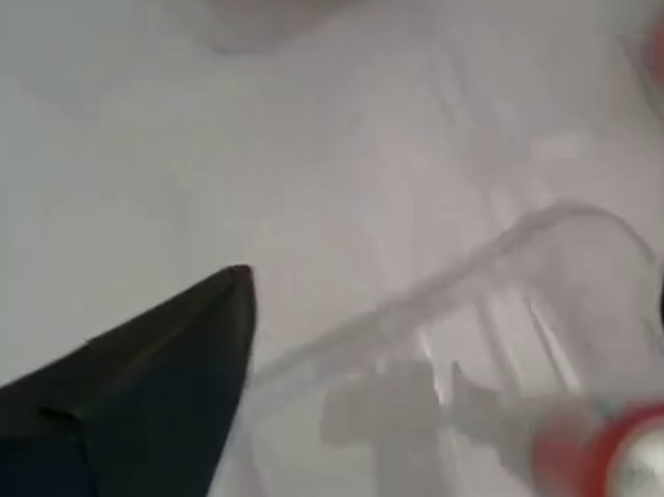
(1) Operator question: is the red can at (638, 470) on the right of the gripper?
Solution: Yes.
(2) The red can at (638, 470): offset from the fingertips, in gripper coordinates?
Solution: Right: 6.8 centimetres; down: 10.5 centimetres; forward: 6.7 centimetres.
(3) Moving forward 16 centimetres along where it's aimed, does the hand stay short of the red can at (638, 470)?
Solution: No.
